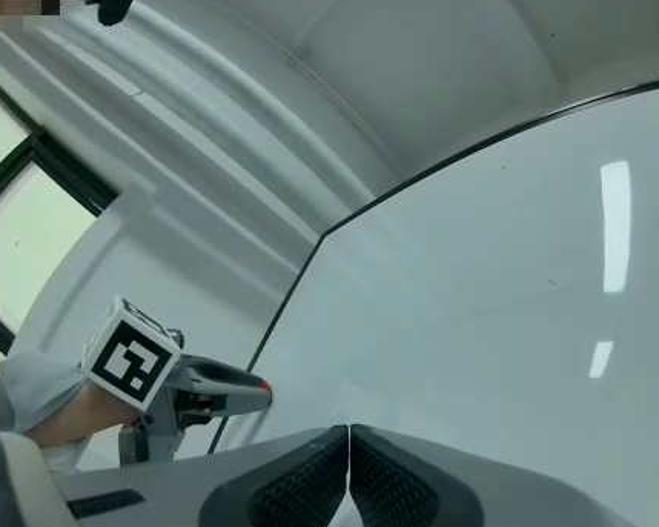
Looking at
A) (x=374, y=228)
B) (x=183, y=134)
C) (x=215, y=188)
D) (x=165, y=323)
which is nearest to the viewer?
(x=374, y=228)

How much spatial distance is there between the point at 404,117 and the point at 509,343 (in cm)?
207.4

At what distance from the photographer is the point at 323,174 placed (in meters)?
0.808

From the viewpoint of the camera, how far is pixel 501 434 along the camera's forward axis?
0.075 m

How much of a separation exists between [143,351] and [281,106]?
2.579 feet

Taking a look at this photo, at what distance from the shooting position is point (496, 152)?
248 mm

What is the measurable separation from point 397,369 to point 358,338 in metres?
0.063

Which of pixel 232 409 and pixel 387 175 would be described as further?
pixel 387 175

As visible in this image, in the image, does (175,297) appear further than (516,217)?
Yes

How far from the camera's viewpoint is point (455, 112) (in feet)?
4.966

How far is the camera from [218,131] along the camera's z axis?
2.697 ft

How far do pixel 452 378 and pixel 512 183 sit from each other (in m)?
0.199

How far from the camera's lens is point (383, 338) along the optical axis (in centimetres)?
18.7

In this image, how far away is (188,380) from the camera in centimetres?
19.4

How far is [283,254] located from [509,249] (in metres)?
1.096

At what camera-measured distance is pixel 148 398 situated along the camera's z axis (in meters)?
0.147

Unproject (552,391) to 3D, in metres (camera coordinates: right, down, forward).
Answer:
(0.106, 0.056, 0.071)

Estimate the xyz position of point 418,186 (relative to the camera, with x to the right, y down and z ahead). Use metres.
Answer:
(0.136, -0.124, 0.348)

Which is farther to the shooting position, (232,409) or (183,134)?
(183,134)

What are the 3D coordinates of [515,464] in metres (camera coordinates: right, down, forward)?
(0.084, 0.087, 0.060)

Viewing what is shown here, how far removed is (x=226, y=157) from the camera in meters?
0.930

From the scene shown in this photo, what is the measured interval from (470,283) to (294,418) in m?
0.207

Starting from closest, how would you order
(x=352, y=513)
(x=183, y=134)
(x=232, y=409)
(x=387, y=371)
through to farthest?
1. (x=352, y=513)
2. (x=387, y=371)
3. (x=232, y=409)
4. (x=183, y=134)
